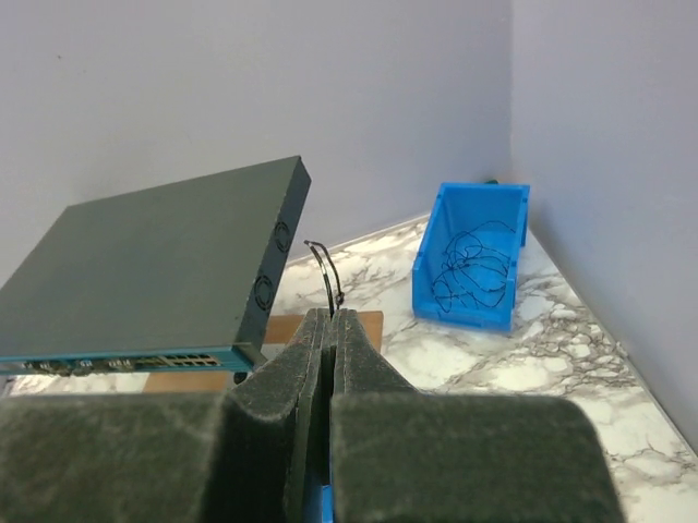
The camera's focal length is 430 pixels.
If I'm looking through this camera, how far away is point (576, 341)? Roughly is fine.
Approximately 25 in.

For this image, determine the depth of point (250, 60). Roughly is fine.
That's 25 in.

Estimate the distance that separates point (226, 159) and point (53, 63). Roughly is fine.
Approximately 10 in.

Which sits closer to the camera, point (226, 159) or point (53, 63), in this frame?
Closer: point (53, 63)

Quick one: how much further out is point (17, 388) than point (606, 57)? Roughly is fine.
Estimated 16 in.

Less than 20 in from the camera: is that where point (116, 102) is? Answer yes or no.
No.

